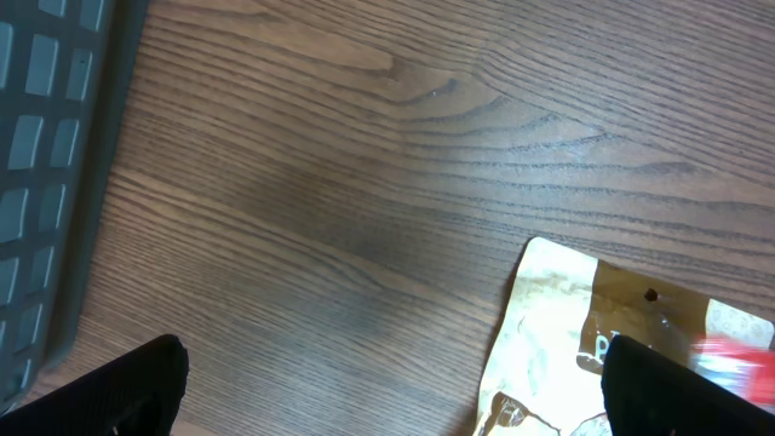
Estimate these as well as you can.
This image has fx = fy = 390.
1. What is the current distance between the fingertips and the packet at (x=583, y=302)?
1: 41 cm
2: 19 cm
2
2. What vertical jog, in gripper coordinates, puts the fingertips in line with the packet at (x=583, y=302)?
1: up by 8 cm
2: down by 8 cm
2
